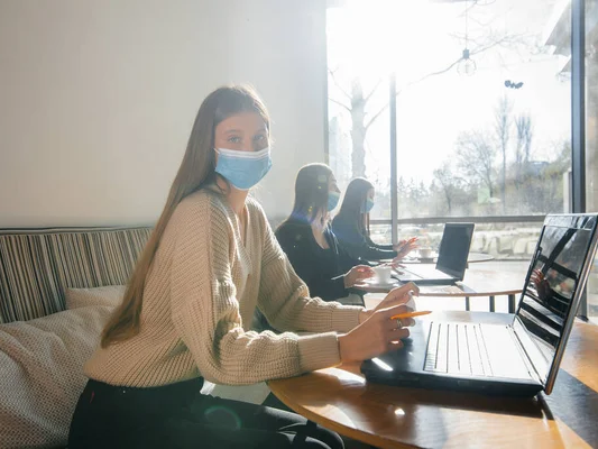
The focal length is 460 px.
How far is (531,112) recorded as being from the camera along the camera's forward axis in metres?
3.87

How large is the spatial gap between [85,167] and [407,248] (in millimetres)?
1858

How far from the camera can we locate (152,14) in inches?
87.7

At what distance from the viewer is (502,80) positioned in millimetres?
3935

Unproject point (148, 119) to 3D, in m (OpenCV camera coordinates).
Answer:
(-0.71, -0.50, 2.17)

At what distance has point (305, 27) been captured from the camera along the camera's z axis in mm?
4095

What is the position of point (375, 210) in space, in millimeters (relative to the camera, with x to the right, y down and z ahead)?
(686, -126, 4160)

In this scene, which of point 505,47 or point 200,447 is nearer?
point 200,447

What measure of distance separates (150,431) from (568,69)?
4.12 meters

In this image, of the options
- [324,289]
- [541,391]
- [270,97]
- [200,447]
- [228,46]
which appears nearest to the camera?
[541,391]

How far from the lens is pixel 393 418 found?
2.01 feet

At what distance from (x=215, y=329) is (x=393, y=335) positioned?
0.30 m

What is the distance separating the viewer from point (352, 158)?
14.0 feet

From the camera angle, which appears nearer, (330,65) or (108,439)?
(108,439)

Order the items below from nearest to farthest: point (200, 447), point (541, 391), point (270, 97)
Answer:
point (541, 391)
point (200, 447)
point (270, 97)

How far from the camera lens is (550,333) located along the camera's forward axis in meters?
0.70

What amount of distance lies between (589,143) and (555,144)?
0.24 metres

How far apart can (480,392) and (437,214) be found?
3.50 m

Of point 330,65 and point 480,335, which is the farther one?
point 330,65

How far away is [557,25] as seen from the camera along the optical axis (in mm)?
3811

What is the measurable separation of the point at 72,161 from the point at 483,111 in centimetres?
337

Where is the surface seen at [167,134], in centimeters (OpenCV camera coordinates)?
(-66, -45, 231)

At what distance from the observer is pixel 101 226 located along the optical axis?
1821 mm
